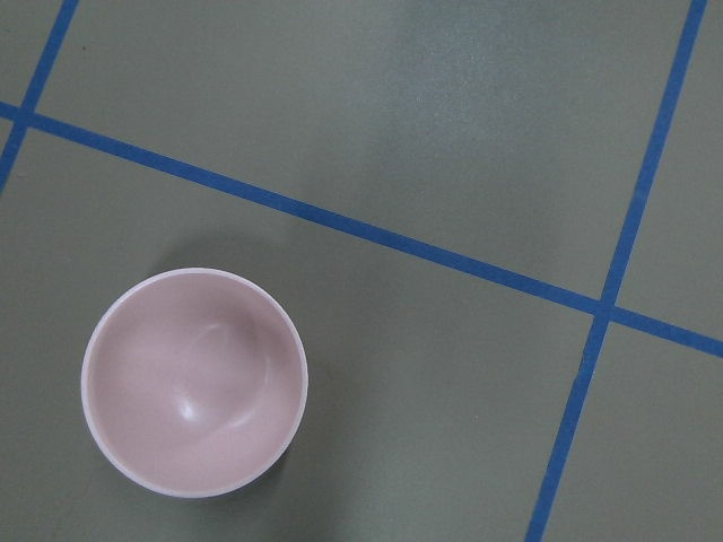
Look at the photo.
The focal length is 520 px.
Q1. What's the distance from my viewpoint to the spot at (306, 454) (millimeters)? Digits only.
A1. 333

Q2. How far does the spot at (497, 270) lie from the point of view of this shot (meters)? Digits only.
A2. 0.340

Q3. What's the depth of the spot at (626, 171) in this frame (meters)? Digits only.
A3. 0.343

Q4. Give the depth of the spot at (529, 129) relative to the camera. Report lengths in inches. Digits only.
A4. 13.6

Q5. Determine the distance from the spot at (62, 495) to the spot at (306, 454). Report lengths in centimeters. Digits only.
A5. 15.8

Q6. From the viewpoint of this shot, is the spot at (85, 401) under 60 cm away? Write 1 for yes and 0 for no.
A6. 1

